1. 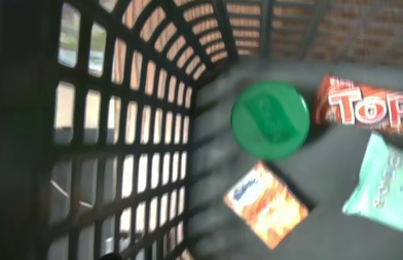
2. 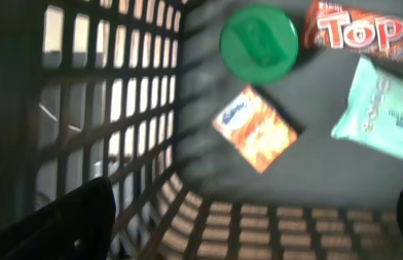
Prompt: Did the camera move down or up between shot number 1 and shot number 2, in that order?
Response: Down.

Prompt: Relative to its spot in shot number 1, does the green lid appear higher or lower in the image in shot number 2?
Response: Higher.

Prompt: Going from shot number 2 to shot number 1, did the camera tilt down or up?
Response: Up.

